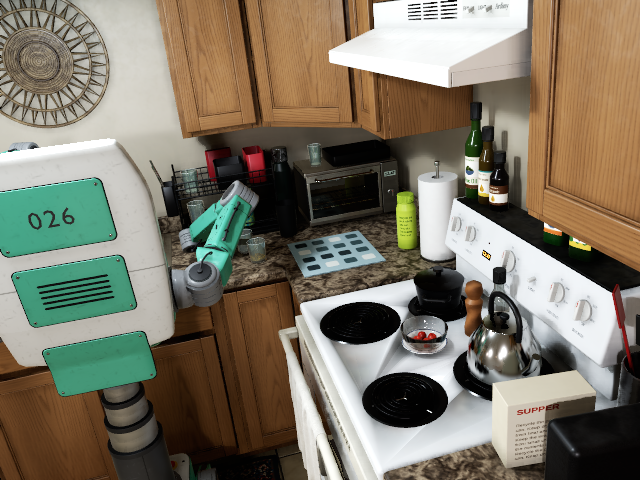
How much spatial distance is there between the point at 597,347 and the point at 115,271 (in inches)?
43.52

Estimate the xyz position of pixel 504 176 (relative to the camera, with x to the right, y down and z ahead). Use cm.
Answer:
(51.8, -17.8, 156.0)

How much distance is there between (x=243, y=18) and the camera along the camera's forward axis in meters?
2.008

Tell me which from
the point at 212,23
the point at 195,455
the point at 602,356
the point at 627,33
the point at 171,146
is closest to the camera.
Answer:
the point at 627,33

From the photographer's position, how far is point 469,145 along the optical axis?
1.662 metres

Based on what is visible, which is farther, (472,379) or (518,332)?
(472,379)

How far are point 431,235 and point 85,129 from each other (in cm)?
147.0

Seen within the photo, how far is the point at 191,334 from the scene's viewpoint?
2055mm

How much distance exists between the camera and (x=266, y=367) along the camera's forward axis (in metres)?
2.171

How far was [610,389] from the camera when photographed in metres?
1.212

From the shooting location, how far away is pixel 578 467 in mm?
881

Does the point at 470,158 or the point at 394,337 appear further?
the point at 470,158

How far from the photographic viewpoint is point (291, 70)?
198.4 centimetres

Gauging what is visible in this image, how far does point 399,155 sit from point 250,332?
1033 mm

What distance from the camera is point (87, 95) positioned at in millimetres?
2248

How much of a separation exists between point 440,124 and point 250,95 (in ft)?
2.437

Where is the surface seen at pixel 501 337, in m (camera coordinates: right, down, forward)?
(0.413, 0.222, 1.264)

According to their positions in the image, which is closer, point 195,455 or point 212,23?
point 212,23

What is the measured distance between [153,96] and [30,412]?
4.273 feet

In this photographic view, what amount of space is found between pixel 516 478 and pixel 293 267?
1.138 m

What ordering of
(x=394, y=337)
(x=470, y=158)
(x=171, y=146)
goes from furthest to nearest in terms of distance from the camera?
(x=171, y=146) → (x=470, y=158) → (x=394, y=337)

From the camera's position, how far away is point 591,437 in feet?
2.935

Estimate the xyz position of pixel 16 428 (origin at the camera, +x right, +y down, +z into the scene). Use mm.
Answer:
(-1093, 679, 2002)
